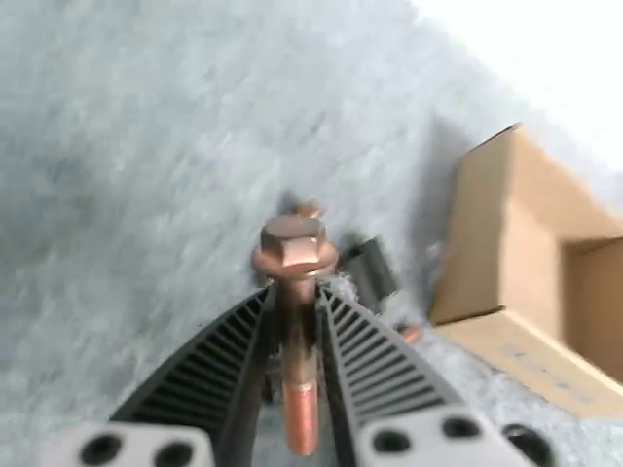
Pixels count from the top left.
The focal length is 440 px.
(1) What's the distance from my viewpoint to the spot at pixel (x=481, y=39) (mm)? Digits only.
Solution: 397
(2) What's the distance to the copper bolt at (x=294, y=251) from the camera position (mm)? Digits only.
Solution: 93
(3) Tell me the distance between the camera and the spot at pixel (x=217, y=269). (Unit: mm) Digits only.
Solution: 199
